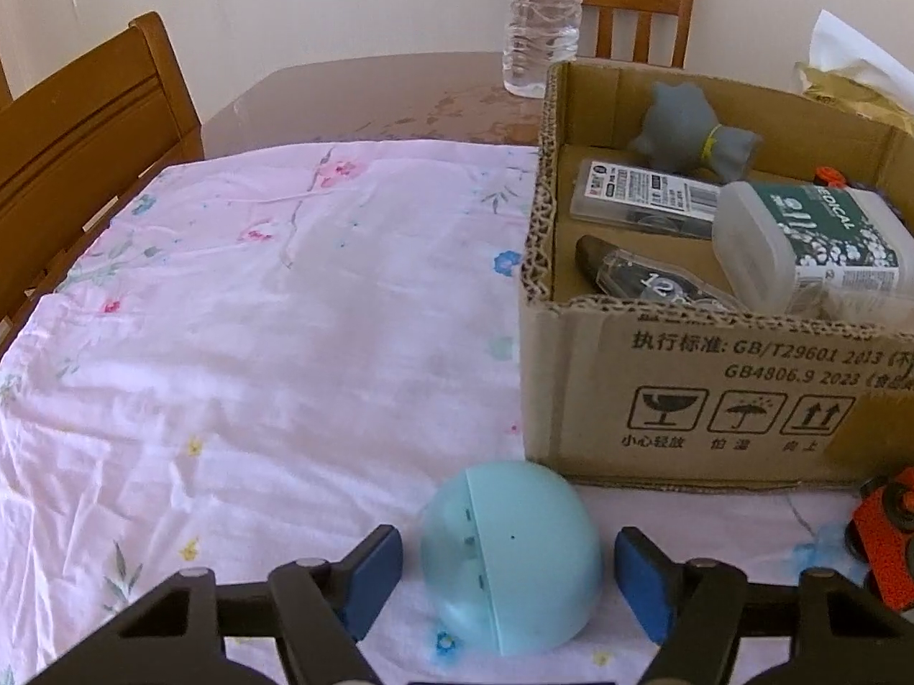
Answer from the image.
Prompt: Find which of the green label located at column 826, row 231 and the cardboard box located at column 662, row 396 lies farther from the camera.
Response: The green label, it's more distant.

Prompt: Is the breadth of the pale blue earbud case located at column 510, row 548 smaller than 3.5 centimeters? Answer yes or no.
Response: No

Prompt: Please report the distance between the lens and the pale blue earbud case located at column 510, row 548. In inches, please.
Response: Close to 5.2 inches.

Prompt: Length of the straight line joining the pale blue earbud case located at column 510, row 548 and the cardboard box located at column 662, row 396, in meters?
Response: That's roughly 0.056 meters.

